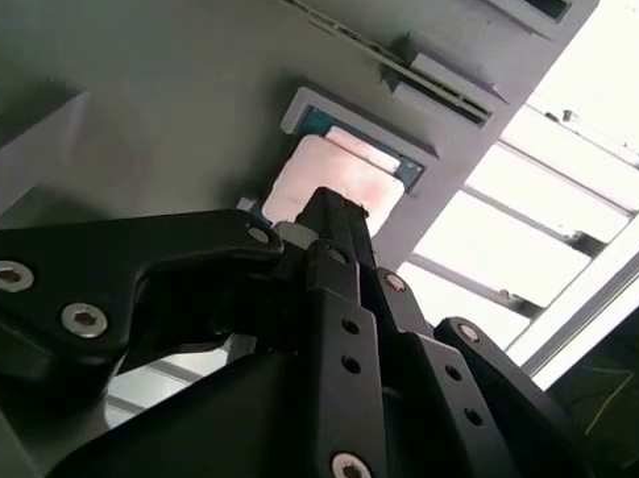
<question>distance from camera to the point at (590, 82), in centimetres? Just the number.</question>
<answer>19.5</answer>
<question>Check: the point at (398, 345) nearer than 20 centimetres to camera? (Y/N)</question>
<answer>Y</answer>
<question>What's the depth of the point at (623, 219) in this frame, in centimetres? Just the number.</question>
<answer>22.3</answer>
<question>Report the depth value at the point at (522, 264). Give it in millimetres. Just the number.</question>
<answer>234</answer>
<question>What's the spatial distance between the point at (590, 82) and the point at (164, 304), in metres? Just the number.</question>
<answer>0.176</answer>
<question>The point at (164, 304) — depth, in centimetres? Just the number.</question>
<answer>9.7</answer>
